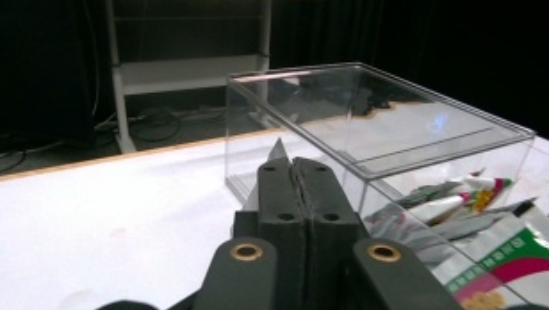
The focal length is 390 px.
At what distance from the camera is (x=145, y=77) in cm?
169.6

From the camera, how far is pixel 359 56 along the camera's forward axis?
7.967ft

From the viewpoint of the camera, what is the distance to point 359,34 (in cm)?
236.5

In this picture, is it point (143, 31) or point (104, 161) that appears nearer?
point (104, 161)

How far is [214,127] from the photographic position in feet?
6.50

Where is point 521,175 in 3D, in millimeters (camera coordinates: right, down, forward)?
(176, 15, 284)

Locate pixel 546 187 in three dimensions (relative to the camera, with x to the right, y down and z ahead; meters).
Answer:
(0.183, 0.022, 0.269)

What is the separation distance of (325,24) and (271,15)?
356 millimetres

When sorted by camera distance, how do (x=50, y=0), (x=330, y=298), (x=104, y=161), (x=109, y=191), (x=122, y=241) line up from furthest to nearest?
1. (x=50, y=0)
2. (x=104, y=161)
3. (x=109, y=191)
4. (x=122, y=241)
5. (x=330, y=298)

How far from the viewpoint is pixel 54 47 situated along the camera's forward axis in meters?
1.28

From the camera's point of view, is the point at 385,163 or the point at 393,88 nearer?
the point at 385,163

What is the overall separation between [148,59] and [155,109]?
0.34 meters

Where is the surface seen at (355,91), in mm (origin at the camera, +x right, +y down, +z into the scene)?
(87, -68, 424)

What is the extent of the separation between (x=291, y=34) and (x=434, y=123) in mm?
1951

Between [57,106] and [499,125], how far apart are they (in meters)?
1.49

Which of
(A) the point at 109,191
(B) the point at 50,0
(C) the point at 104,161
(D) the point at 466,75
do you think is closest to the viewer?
(A) the point at 109,191

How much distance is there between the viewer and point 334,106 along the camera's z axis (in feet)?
1.38

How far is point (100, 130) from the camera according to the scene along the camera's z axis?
1753mm

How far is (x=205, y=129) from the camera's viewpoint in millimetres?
1957

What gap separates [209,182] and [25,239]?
0.17 metres

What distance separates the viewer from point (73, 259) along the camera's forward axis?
27.5 centimetres

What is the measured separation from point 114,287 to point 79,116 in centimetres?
133.4
